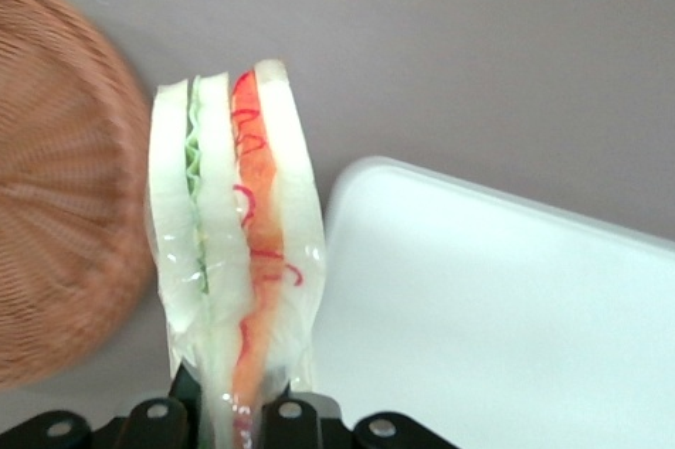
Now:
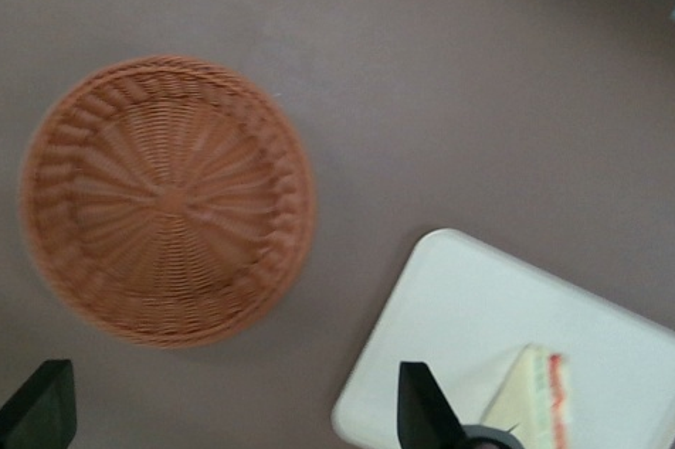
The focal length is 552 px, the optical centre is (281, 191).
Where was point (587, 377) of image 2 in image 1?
[617, 349]
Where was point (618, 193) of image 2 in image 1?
[633, 77]
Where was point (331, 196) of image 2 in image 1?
hidden
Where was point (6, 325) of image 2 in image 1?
out of view
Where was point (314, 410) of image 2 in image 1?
hidden
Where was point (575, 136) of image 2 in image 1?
[556, 1]
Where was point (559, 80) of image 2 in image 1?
out of view
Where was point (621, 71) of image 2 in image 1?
out of view
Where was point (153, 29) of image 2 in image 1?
out of view
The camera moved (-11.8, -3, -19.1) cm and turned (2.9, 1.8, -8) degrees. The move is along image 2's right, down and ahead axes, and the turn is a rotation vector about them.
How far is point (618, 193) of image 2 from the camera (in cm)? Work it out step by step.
Match in image 1: (633, 77)
Lens distortion: small
Corrected for the turn = (633, 77) rotated by (-2.9, -1.8, 8) degrees = (617, 155)
Parallax in y = 155 - 193 = -38 px
Pixels from centre = 155 - 191 = -36 px
Depth = (focal length * move down - pixels from centre * move ahead) / parallax = (552 * (-3) - (-36) * (-19.1)) / (-38) = (-1656 - 687.6) / (-38) = -2343.6 / (-38) = 61.7 cm
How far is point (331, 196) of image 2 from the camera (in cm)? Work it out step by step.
Match in image 1: hidden, so can't triangulate
Depth ~ 60.3 cm
